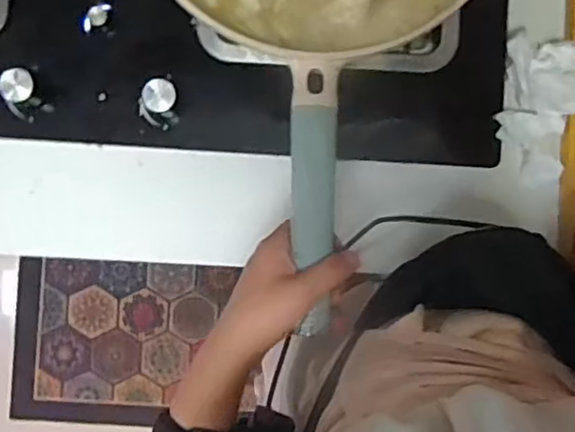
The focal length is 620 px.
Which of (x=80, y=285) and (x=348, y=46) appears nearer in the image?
(x=348, y=46)

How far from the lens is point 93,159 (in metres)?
0.625

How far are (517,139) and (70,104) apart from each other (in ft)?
1.448

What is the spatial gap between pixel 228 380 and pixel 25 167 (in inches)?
13.52

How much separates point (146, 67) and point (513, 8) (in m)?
0.373

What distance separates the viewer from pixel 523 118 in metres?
0.598

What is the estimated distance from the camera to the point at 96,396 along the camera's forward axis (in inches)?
54.22

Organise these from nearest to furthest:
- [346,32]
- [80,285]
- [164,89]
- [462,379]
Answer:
[462,379] → [346,32] → [164,89] → [80,285]

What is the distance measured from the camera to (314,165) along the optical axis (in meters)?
0.463

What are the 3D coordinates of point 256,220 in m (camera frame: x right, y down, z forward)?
(-0.029, 0.004, 0.601)

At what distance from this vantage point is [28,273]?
1395mm

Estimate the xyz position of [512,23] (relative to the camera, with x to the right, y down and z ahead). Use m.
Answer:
(0.227, -0.195, 0.618)

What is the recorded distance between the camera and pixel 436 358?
0.426 meters

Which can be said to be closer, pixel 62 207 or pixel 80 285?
pixel 62 207

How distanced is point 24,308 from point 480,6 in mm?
1165

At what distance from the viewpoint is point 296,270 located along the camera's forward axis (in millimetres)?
443

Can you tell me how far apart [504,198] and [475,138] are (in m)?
0.083

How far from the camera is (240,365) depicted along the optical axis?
1.369 feet

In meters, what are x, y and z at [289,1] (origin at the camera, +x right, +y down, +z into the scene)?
(0.002, -0.175, 0.513)

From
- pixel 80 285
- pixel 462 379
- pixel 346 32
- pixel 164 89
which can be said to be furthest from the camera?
pixel 80 285

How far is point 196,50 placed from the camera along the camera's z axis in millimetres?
630

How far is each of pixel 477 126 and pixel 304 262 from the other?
0.318 meters

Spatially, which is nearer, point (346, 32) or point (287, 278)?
point (287, 278)
